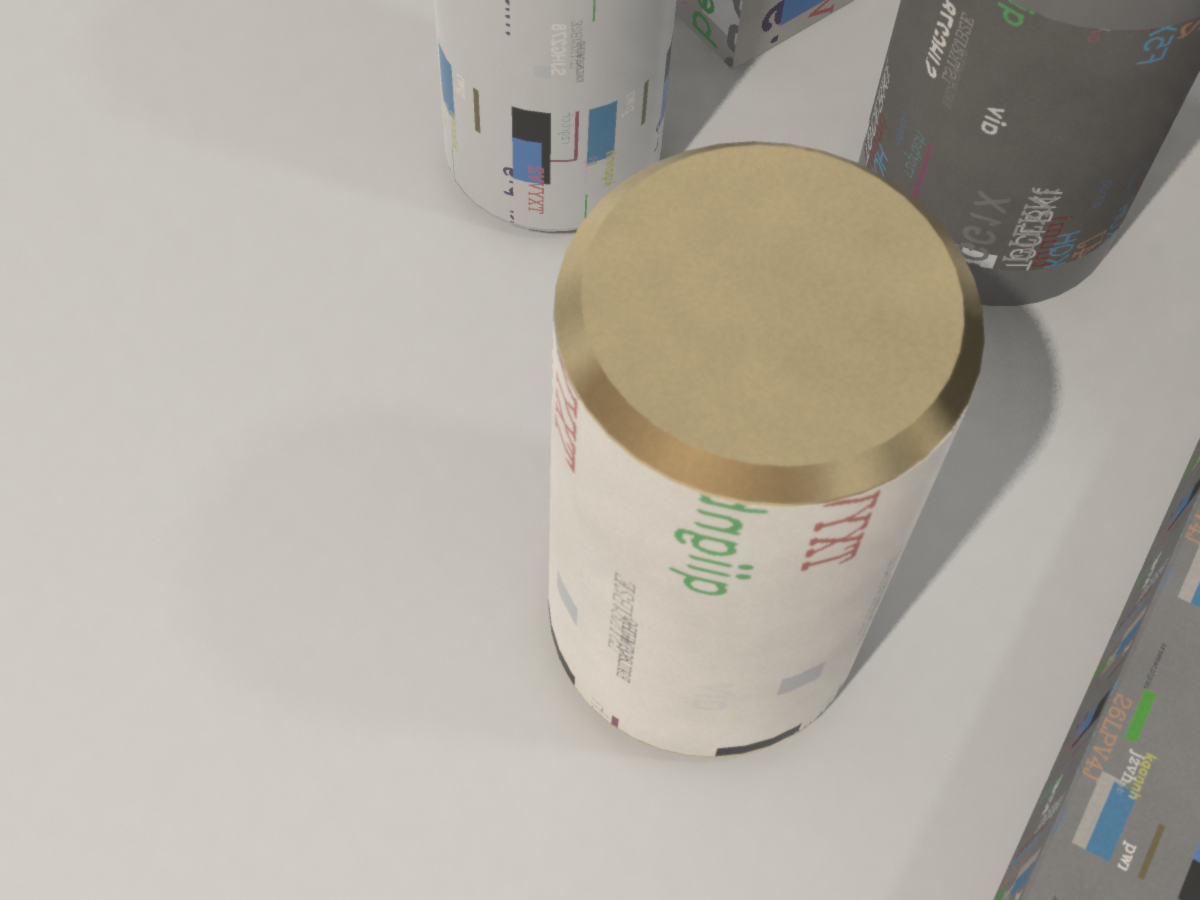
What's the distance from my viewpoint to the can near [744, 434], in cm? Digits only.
24.4

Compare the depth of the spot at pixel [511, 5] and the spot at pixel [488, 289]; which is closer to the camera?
spot at pixel [511, 5]

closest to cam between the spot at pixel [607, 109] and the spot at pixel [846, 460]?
spot at pixel [846, 460]

